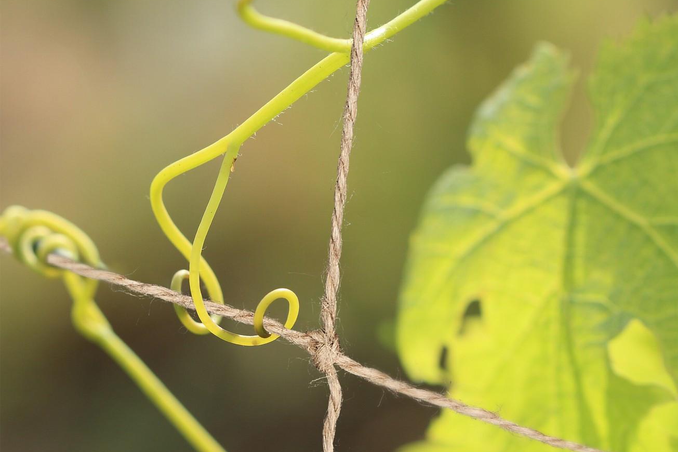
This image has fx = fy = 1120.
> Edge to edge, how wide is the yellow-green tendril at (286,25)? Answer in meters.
About 0.002 m across.
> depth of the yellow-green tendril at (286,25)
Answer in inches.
Somewhere near 6.6 in.
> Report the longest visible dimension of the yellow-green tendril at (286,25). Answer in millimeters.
That's around 18 mm.
